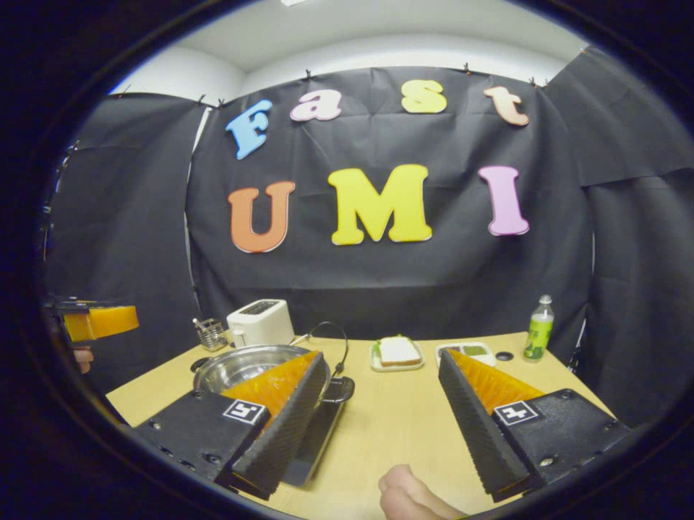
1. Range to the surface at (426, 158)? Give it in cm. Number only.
76.6
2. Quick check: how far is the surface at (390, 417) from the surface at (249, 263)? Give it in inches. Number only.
31.7
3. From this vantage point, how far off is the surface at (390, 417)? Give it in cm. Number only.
35.5
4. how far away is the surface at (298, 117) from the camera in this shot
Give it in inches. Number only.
33.6
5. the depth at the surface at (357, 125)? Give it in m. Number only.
0.819
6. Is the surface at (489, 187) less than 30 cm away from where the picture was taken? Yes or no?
No
